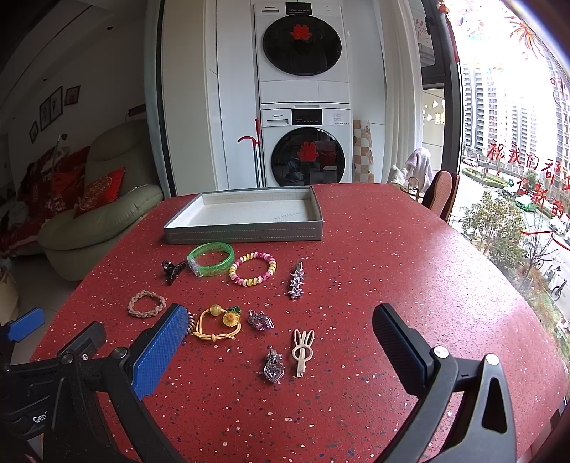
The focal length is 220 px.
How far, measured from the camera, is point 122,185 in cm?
123.4

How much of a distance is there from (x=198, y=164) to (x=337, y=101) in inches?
37.15

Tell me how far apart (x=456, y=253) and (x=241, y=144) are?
53.06 inches

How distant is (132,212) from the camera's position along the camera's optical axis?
0.870 metres

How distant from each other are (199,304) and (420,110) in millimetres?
1368

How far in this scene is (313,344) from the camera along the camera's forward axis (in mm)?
195

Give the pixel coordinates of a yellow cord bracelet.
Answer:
(217, 324)

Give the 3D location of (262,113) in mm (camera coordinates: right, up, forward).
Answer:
(-102, 807, 1196)

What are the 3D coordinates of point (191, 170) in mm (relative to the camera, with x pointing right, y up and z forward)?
(-490, 405, 1105)

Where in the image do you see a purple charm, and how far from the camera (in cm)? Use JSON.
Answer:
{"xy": [261, 320], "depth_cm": 21.0}

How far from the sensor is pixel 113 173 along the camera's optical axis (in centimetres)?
118.1

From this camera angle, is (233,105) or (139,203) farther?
(233,105)

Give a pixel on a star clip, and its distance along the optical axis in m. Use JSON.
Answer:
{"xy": [296, 281], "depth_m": 0.266}

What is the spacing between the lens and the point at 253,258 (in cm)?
32.9

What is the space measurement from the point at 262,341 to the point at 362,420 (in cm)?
12.4

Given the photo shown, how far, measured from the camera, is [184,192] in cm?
117.4

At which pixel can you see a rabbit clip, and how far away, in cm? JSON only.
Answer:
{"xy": [303, 351], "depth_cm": 18.2}

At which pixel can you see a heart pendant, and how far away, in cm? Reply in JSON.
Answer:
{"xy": [273, 368], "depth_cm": 16.9}

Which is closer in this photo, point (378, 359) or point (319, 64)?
point (378, 359)

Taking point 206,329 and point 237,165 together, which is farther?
point 237,165

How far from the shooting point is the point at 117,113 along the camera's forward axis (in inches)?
57.96

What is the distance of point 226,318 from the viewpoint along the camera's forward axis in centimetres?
21.8
